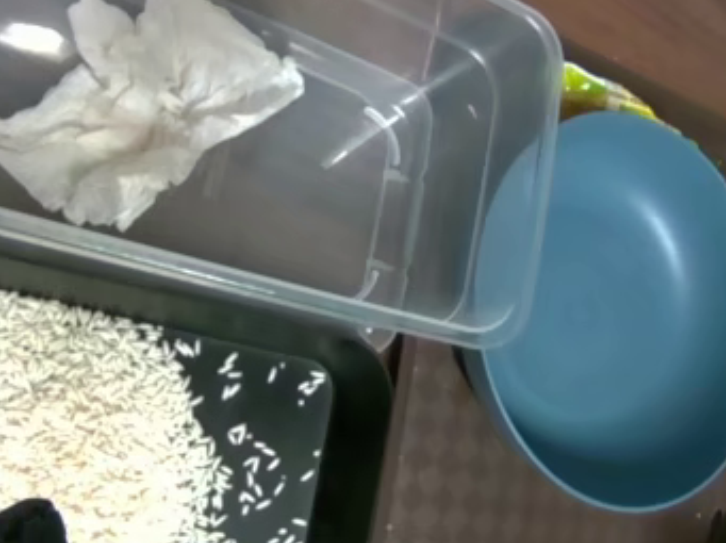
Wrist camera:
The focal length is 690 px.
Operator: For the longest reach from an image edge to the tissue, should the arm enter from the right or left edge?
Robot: right
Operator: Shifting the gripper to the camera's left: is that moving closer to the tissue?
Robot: yes
